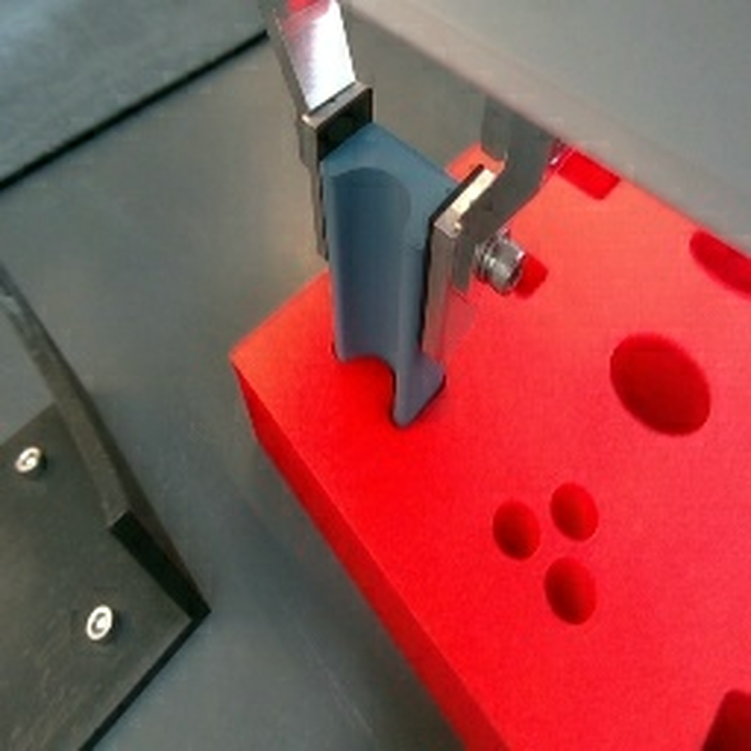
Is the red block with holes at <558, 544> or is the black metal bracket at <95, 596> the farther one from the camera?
The black metal bracket lies farther out.
